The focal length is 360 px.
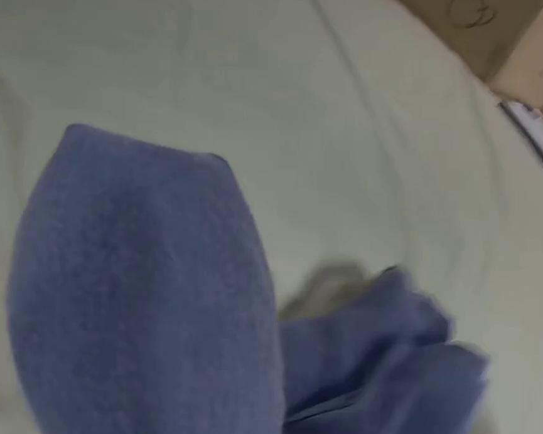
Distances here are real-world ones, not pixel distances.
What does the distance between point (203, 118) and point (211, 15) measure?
0.222 meters

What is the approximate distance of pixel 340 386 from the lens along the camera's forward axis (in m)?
0.187

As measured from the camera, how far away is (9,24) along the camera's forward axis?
0.345 meters

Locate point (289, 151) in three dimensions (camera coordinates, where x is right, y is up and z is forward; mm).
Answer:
(17, 59, 328)

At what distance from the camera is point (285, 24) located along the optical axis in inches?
18.86

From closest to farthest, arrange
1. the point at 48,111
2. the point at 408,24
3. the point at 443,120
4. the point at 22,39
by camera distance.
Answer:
the point at 48,111 → the point at 22,39 → the point at 443,120 → the point at 408,24

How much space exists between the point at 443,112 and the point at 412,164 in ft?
0.582

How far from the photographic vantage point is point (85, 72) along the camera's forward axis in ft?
1.032

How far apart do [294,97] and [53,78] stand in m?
0.246

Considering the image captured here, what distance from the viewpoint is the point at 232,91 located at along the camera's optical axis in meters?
0.352

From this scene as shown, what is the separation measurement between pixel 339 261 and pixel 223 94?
0.193m

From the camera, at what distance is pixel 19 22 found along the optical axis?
13.78 inches

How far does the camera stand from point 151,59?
0.350 m

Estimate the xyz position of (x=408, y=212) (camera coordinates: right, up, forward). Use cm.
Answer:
(13.5, 0.9, 34.4)

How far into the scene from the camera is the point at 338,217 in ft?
1.002

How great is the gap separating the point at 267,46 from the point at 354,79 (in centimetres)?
11.5

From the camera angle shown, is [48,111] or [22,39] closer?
[48,111]

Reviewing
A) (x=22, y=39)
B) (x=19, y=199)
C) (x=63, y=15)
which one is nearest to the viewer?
(x=19, y=199)

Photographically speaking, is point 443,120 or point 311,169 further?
point 443,120

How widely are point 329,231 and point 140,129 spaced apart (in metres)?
0.179

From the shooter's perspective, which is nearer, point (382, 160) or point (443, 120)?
point (382, 160)

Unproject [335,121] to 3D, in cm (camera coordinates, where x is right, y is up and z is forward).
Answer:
(7.1, 10.1, 37.7)

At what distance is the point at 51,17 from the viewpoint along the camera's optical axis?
14.43 inches
